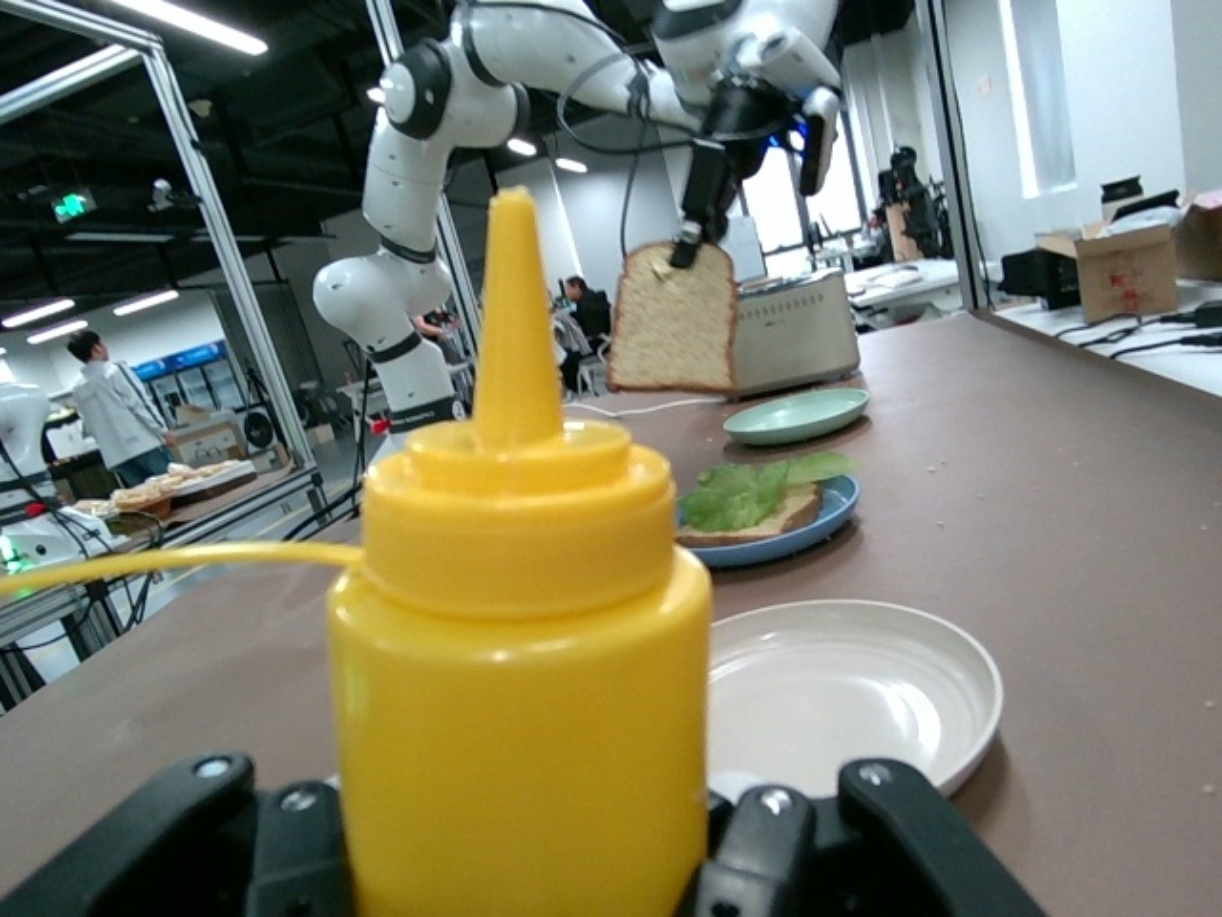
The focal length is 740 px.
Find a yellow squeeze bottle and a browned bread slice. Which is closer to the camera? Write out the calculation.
Yellow squeeze bottle: pixel (520, 621), depth: about 8.0 cm
Browned bread slice: pixel (676, 316), depth: about 76.1 cm
Depths: 8.0 < 76.1
Answer: yellow squeeze bottle
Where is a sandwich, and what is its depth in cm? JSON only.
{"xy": [739, 505], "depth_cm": 67.2}
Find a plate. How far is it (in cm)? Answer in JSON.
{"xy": [821, 686], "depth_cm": 41.3}
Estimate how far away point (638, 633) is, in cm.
8.2
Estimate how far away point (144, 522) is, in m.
1.714
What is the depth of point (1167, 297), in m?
1.151
